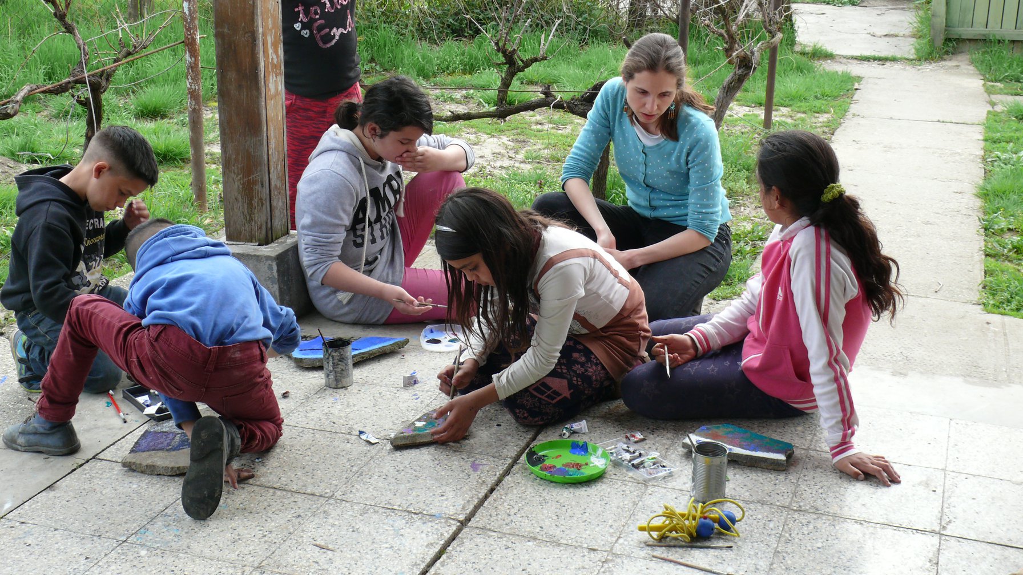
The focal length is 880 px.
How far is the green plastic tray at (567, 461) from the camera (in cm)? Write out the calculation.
Endpoints: (525, 459), (609, 459)
Real span ≈ 24.6 cm
Span in the image = 609 - 525 = 84 px
Depth = focal length · real span / span in the image = 880 · 24.6 / 84 = 257.7 cm
